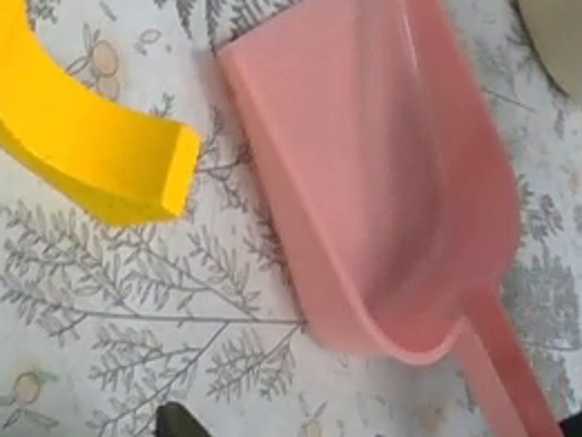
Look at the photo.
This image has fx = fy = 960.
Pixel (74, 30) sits 0.256 m from the camera.
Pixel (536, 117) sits 0.536 m from the camera.
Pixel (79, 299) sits 0.247 m from the camera.
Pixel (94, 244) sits 0.255 m from the camera.
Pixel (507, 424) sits 0.382 m from the camera.
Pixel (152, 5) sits 0.285 m from the camera.
